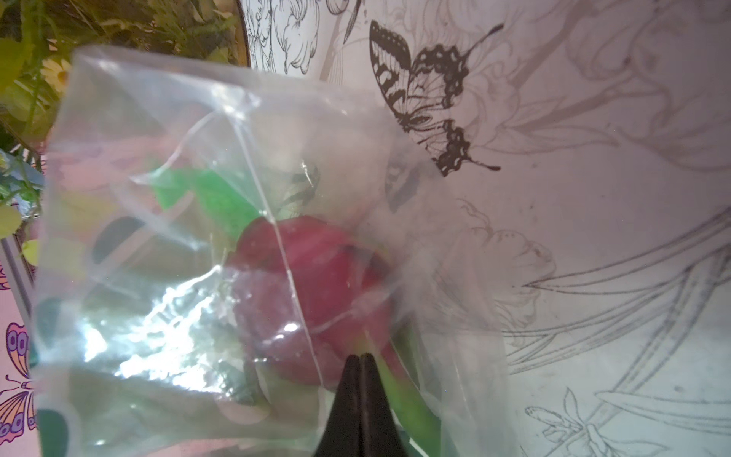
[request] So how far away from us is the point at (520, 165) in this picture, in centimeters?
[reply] Roughly 9.7 centimeters from the viewpoint.
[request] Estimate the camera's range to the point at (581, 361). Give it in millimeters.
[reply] Approximately 101 millimeters.
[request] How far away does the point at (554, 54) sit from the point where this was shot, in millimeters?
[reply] It's 80 millimeters away.
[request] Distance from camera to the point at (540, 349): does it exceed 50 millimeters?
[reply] yes
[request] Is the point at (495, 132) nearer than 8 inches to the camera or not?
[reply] yes
